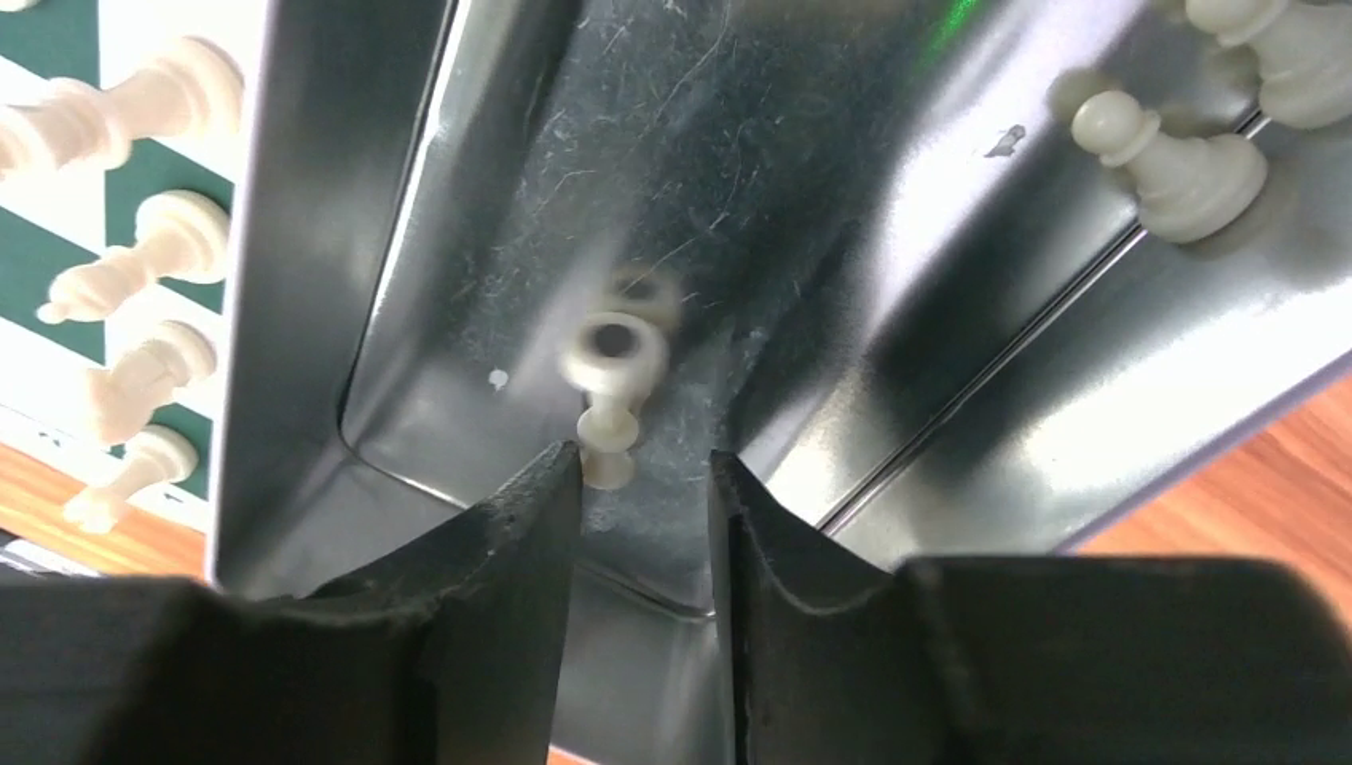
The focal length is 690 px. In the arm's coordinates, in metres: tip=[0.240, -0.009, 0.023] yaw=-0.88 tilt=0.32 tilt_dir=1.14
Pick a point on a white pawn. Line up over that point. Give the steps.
White pawn: pixel (1199, 176)
Where the gripper would land: (646, 443)
Offset right in the picture ≈ 0.083 m
Offset up in the picture ≈ 0.068 m
Picture right, in the arm's axes = (cos(yaw), sin(yaw)) = (cos(-0.88), sin(-0.88)) = (0.637, -0.771)
Picture up, in the arm's axes = (-sin(yaw), cos(yaw)) = (0.771, 0.637)
Move = offset right · picture right + offset up · picture up = 0.083 · (0.637, -0.771) + 0.068 · (0.771, 0.637) = (0.105, -0.021) m
Target = tip + move = (0.240, -0.009) + (0.105, -0.021) = (0.345, -0.030) m
Distance to move = √(0.105² + (-0.021)²) = 0.107 m
Lined up before the move (within 0.02 m)? 0.107 ≥ 0.02, so no
